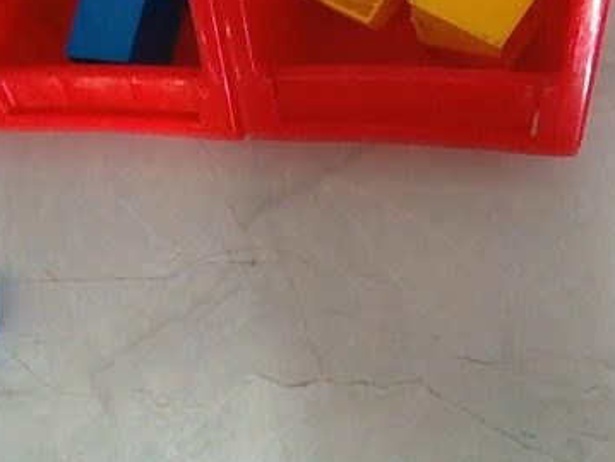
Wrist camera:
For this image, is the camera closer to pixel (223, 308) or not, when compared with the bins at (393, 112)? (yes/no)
No.
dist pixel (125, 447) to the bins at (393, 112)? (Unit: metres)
0.176
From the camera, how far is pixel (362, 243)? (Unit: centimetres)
27.0
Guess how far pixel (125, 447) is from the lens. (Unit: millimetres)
279
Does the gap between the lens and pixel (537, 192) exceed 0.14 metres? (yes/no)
Yes.
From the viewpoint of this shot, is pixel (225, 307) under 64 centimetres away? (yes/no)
Yes.
